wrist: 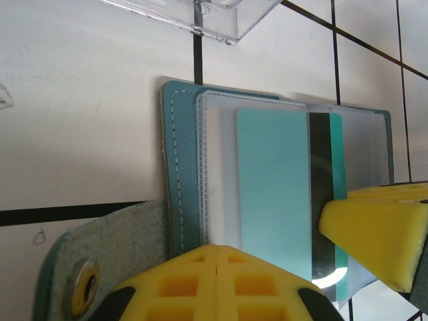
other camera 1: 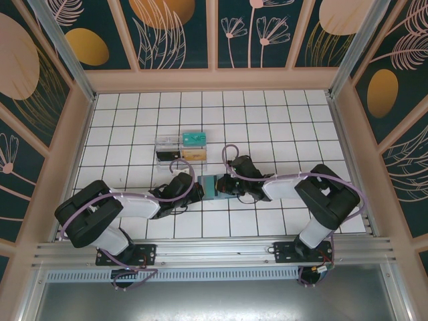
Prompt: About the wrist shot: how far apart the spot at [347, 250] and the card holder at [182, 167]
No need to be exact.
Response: 8 cm

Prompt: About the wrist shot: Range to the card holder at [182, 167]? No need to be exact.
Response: 9 cm

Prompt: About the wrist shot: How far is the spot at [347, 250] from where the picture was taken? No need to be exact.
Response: 11 cm

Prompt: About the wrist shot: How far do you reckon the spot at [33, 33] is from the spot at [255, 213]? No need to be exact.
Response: 9 cm

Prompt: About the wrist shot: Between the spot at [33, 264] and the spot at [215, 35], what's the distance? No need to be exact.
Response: 10 cm

